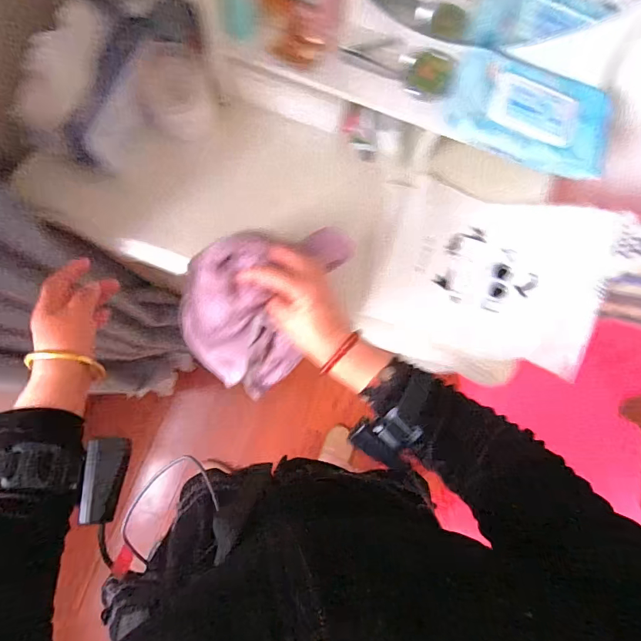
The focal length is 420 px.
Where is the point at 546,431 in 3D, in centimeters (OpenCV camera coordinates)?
(62.2, 30.6, 113.4)

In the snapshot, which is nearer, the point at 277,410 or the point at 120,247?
the point at 120,247

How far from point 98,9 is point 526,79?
503 mm

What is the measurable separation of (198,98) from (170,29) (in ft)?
0.27

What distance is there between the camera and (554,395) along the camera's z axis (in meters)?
1.11

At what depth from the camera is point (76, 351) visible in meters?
0.38

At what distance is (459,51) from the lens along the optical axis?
20.54 inches

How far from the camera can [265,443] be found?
4.317ft

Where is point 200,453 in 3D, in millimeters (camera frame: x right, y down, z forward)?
(-381, 422, 1327)

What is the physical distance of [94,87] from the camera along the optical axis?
0.52 m

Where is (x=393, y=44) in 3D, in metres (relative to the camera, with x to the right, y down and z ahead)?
(0.096, -0.360, 0.551)

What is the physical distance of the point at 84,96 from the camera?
20.33 inches

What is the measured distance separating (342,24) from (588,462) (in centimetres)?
111.4

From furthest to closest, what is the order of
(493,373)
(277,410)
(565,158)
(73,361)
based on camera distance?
(277,410), (493,373), (565,158), (73,361)

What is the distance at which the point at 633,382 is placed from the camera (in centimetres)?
93.0

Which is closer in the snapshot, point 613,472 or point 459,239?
point 459,239

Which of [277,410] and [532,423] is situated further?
[277,410]

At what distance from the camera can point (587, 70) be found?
709 mm

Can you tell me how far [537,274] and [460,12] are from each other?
35.6 cm

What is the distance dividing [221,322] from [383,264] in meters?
0.26

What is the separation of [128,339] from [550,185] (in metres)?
0.89

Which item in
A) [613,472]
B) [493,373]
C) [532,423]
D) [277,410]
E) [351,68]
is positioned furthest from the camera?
[277,410]

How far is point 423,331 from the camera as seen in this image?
2.021ft
